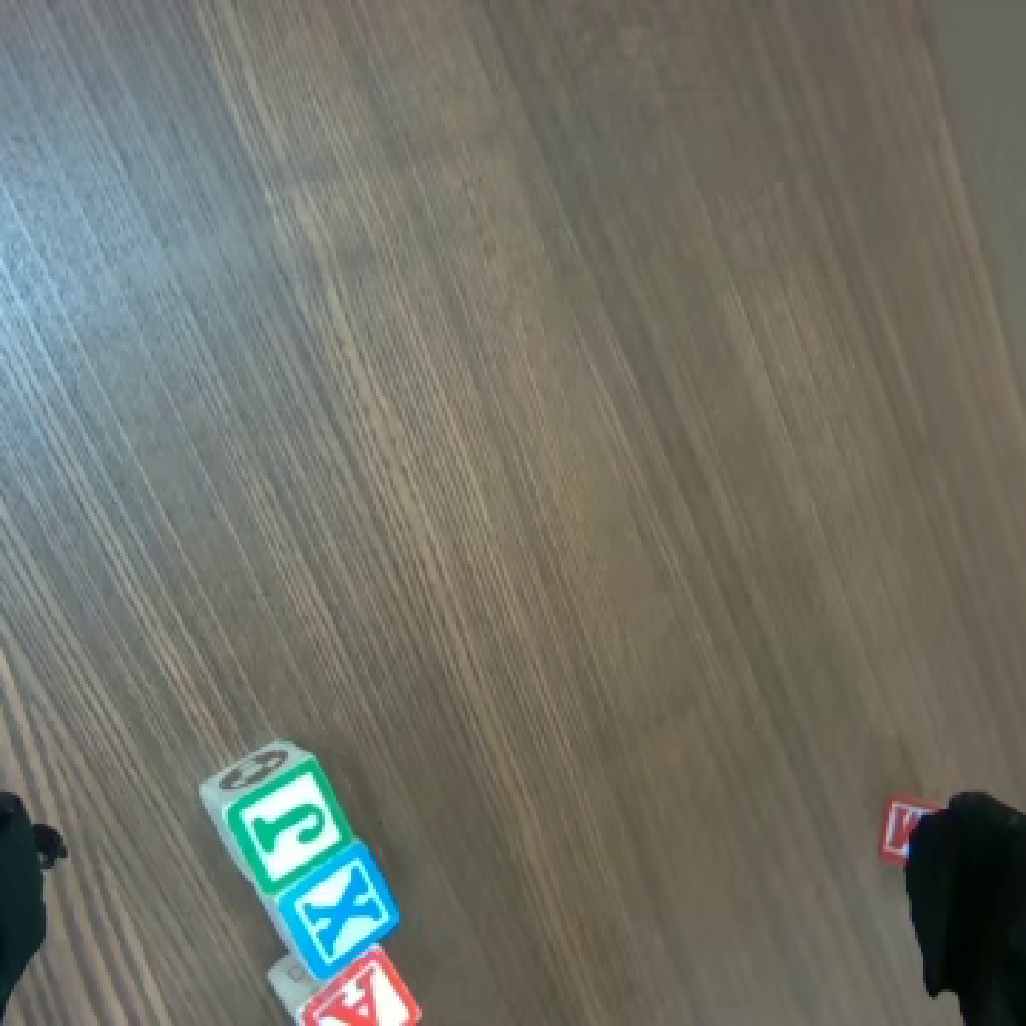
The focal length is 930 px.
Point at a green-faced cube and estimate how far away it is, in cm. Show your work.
Position in the image: (272, 802)
Opposite edges: (245, 757), (310, 870)
Size in the image = √((310 - 245)² + (870 - 757)²) = 130 px
True size ≈ 3.8 cm
Distance from the camera = focal length × true size / size in the image = 930 × 3.8 / 130 = 27.2 cm
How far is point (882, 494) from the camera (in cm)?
44.1
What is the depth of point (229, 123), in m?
0.292
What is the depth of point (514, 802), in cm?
33.1
